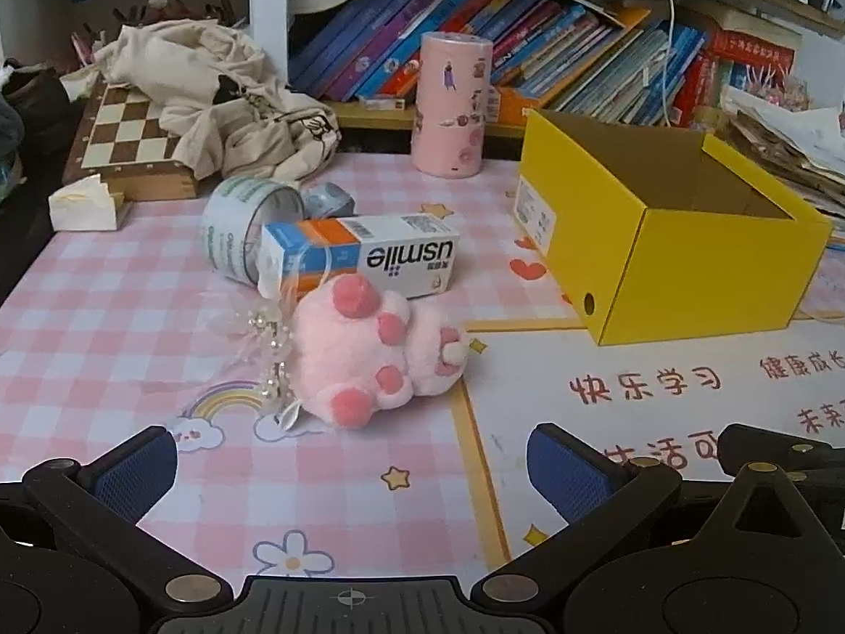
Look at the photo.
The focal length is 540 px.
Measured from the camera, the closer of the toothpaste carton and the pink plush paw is the pink plush paw.
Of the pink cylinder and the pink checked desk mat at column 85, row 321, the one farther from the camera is the pink cylinder.
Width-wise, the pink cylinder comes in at 80 mm.
